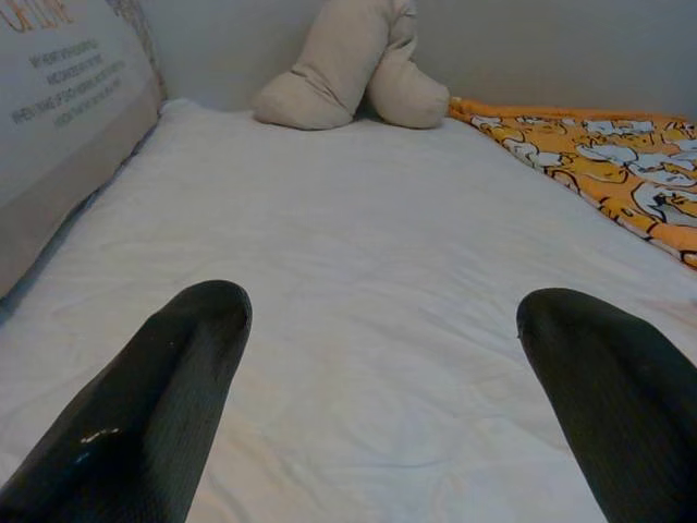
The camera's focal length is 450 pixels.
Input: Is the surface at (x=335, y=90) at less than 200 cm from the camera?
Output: Yes.
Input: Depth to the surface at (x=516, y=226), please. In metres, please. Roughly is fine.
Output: 0.65 m.
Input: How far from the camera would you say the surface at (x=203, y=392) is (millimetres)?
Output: 78 mm.
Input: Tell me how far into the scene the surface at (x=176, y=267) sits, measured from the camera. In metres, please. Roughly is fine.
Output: 0.50 m.
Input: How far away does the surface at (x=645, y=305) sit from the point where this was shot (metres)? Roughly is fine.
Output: 0.50 m.
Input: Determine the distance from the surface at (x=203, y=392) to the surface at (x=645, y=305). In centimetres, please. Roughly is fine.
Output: 55 cm.
